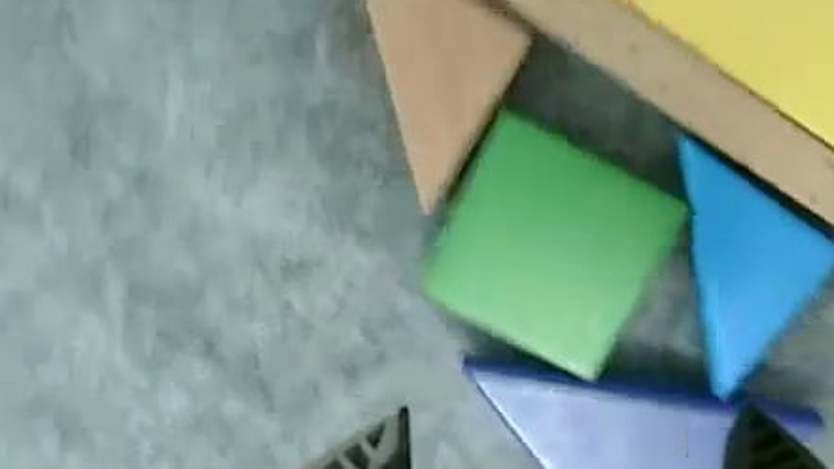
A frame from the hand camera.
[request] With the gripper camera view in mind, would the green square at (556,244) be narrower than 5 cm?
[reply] Yes
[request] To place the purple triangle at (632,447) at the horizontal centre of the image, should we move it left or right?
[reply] Left
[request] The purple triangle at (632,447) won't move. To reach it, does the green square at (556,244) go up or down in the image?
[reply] Down
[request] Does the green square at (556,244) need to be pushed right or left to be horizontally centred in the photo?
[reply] Left
